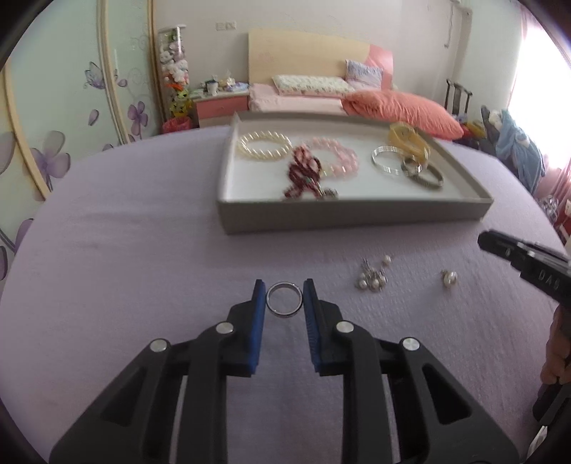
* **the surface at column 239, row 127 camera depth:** 0.287m
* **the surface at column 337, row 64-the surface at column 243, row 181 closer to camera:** the surface at column 243, row 181
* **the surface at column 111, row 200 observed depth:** 0.204m
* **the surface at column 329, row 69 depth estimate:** 1.632m
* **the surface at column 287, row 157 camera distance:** 0.257m
